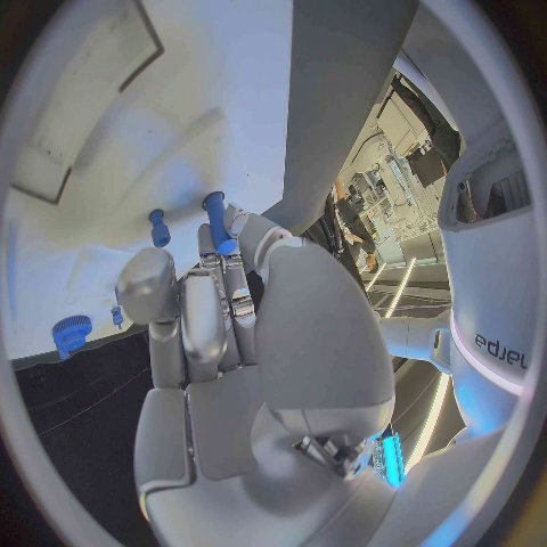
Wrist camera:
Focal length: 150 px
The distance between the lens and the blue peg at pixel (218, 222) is 0.118 metres.
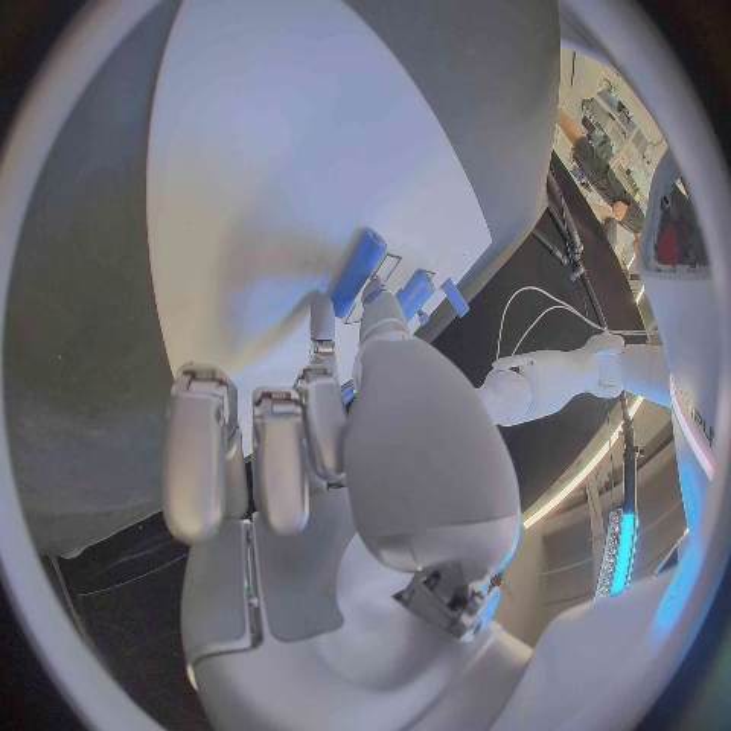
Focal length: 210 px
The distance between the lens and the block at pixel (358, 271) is 0.115 metres.
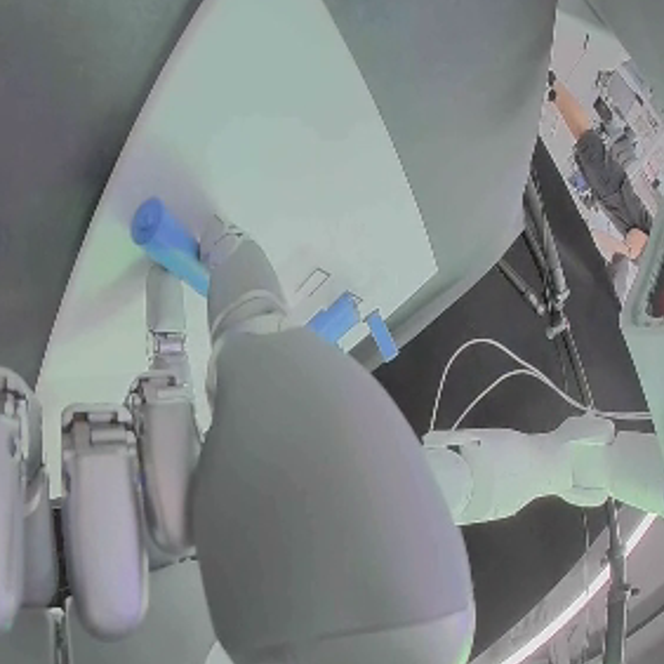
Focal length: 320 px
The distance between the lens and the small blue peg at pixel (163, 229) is 0.093 metres.
